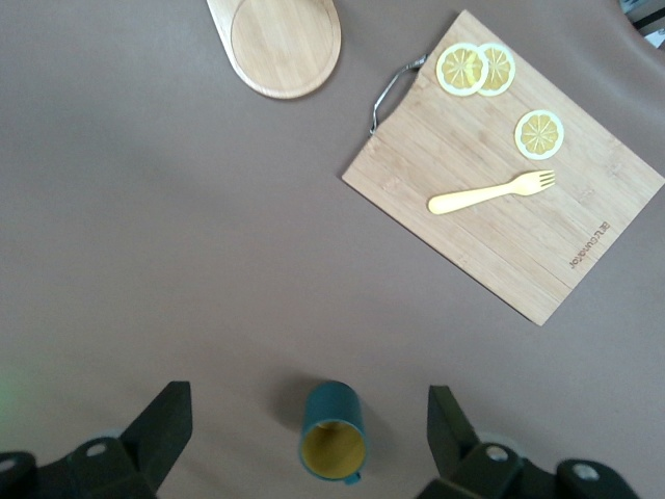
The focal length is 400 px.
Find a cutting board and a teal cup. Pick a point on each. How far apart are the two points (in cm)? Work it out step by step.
Cutting board: at (530, 248), depth ~ 51.3 cm
Teal cup: at (334, 442), depth ~ 52.6 cm
Offset in the image plane ~ 35.7 cm
Depth offset = 52.6 - 51.3 = 1.3 cm
Total distance = sqrt(offset in the image plane**2 + depth offset**2) = sqrt(35.7**2 + 1.3**2) = 35.7 cm
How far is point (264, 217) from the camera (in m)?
0.515
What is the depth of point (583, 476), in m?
0.094
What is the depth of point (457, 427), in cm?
11.8
